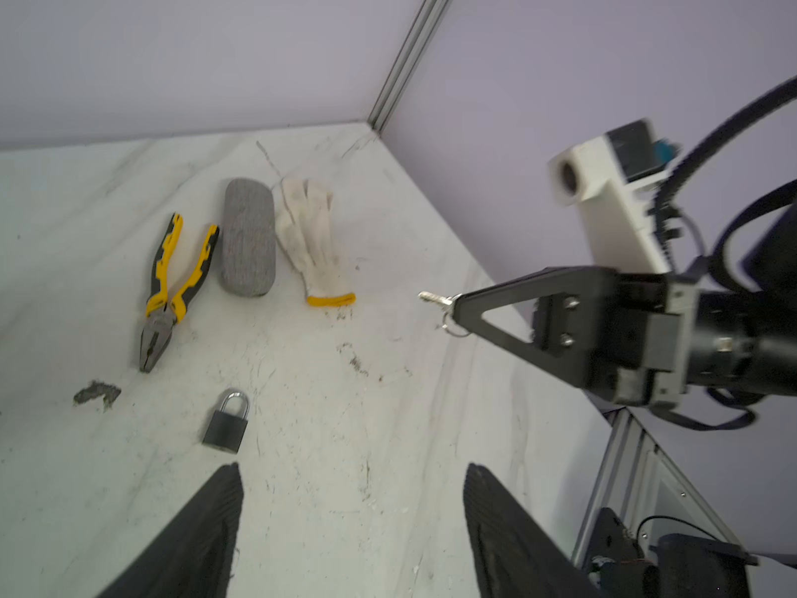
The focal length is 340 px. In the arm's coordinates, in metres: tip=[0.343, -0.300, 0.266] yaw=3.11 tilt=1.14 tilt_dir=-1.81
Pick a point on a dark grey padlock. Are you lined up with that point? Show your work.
Dark grey padlock: at (224, 430)
Where the gripper would land if it went straight down: (231, 537)
Gap right in the picture ≈ -0.023 m
Gap up in the picture ≈ 0.075 m
Picture right, in the arm's axes = (cos(yaw), sin(yaw)) = (cos(3.11), sin(3.11)) = (-1.000, 0.032)
Picture up, in the arm's axes = (-sin(yaw), cos(yaw)) = (-0.032, -1.000)
Move = gap right · picture right + gap up · picture up = -0.023 · (-1.000, 0.032) + 0.075 · (-0.032, -1.000) = (0.021, -0.076) m
New position = tip + move = (0.343, -0.300) + (0.021, -0.076) = (0.364, -0.376) m
Length of the move = √(0.021² + (-0.076)²) = 0.079 m
Lined up (within 0.02 m)? 0.079 ≥ 0.02, so no
